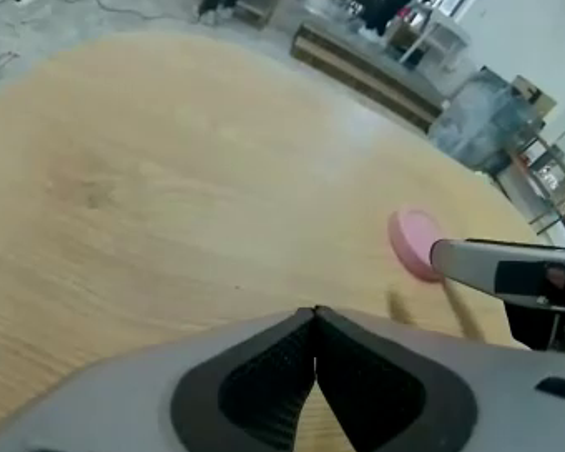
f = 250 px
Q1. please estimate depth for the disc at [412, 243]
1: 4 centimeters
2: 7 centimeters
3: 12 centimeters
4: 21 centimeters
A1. 4

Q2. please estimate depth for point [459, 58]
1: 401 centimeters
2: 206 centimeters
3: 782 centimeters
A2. 2

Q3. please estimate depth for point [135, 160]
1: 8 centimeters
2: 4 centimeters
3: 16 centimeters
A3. 3

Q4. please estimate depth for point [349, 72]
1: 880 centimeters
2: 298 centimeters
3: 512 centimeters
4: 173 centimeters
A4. 4

